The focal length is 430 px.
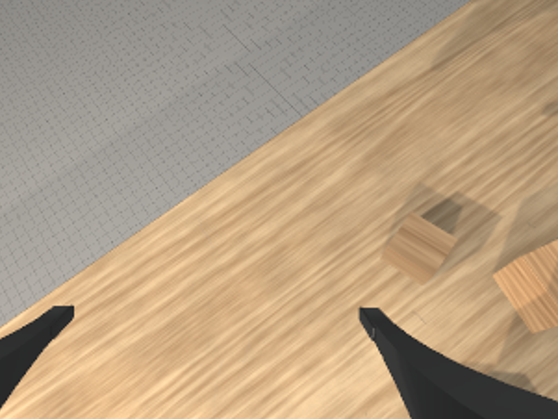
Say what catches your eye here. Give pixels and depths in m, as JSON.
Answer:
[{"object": "block", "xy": [418, 249], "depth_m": 0.280}]

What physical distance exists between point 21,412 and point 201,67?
1.471 meters

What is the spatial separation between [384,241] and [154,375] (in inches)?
7.19

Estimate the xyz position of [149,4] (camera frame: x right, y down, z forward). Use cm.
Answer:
(-52.3, -81.9, 173.4)

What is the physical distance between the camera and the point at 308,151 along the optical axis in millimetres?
343

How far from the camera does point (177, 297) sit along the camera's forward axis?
0.300 meters

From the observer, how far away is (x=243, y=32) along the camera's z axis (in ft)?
5.384

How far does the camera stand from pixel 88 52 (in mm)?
1650

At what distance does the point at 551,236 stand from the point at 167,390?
278 mm

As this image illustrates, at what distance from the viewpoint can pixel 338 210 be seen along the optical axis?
32.1 centimetres

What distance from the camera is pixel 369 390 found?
0.269m

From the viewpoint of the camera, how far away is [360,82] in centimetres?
36.7

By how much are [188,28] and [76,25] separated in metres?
0.468

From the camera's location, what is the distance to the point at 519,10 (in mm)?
388

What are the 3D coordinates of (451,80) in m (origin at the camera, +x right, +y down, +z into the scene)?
(0.137, -0.103, 0.363)
